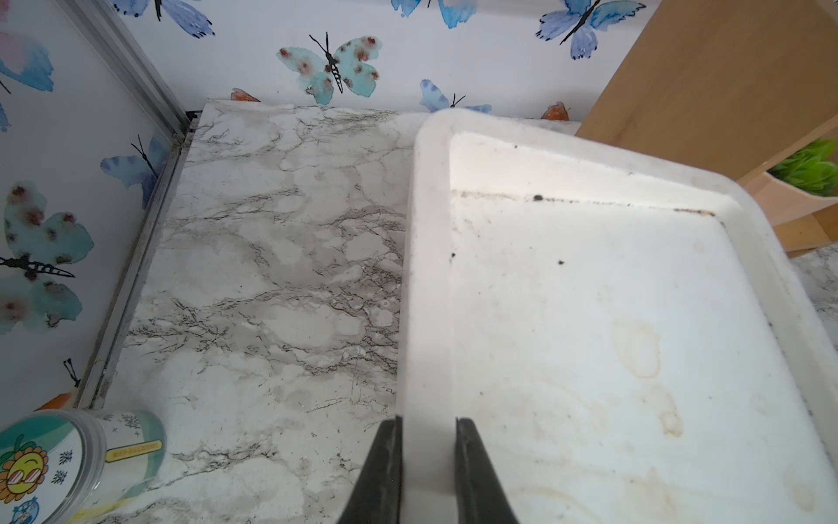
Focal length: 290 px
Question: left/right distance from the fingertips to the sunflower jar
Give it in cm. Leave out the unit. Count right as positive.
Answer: -25.7

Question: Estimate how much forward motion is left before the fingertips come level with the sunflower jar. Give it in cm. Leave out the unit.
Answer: 7.2

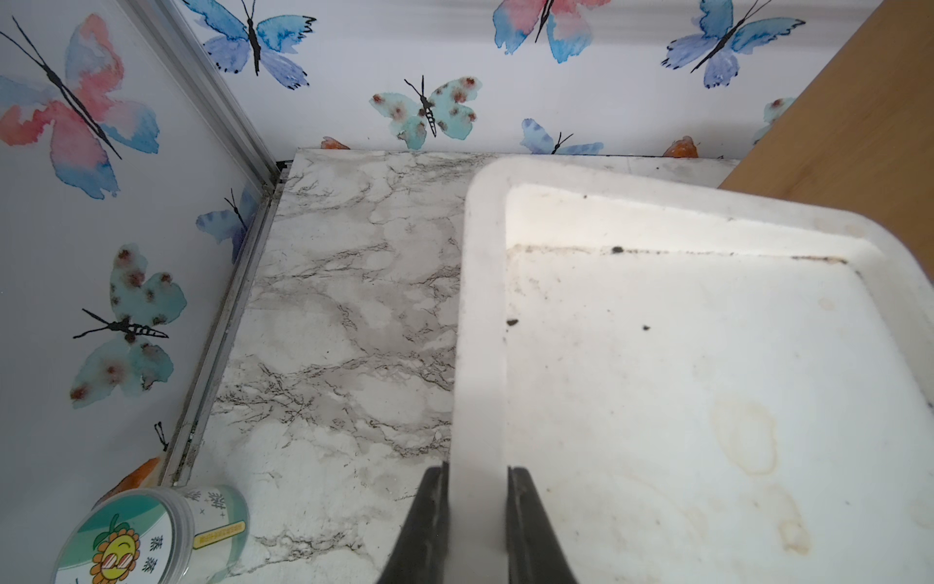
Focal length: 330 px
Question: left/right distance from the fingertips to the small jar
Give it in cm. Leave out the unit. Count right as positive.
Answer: -22.2

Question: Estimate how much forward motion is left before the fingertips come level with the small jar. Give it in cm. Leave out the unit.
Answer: 7.2

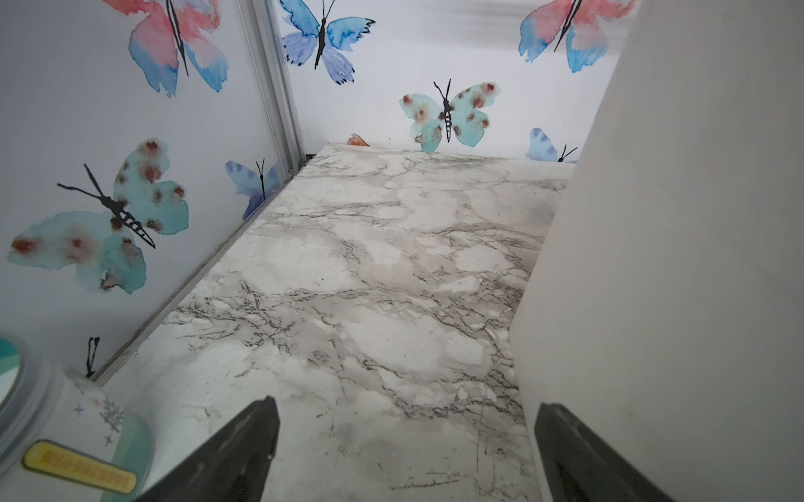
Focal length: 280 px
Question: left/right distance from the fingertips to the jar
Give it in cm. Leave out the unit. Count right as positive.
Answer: -14.0

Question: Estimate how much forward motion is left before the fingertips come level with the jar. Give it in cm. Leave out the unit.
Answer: 0.9

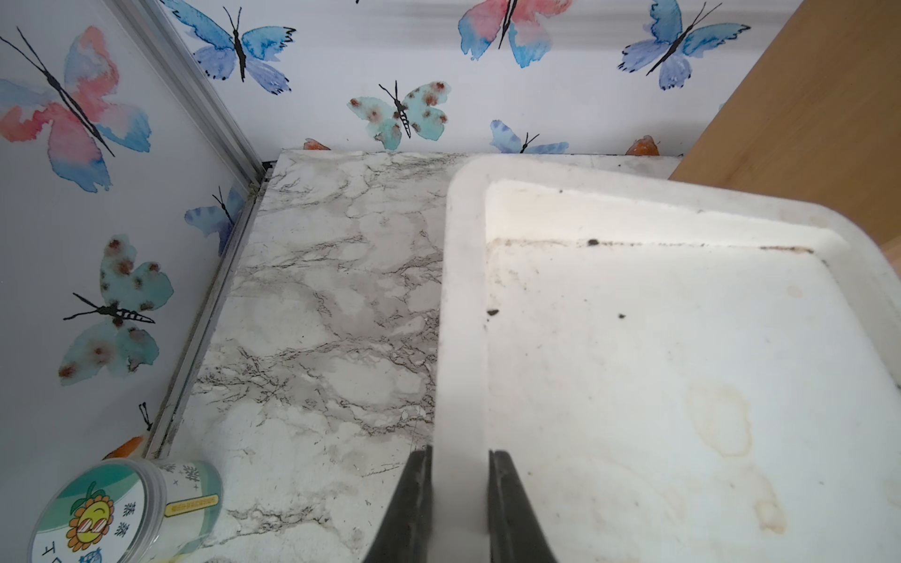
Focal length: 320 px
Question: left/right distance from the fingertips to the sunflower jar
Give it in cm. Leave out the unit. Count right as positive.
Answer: -24.0

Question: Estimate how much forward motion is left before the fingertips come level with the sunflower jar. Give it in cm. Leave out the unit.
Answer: 7.7

